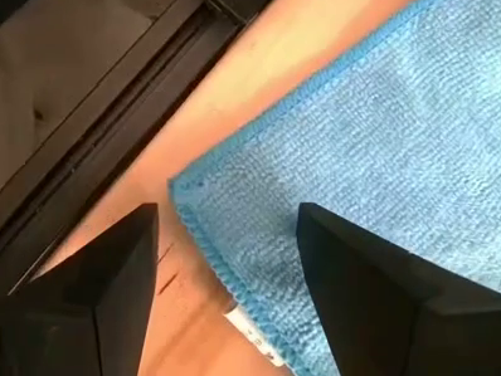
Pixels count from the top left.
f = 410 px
**Would the black frame rail at (98, 138) survive a crop that discards the left half of the image?**
no

**Which vertical edge of the frame is not the closest one to the black frame rail at (98, 138), left or right?**
right

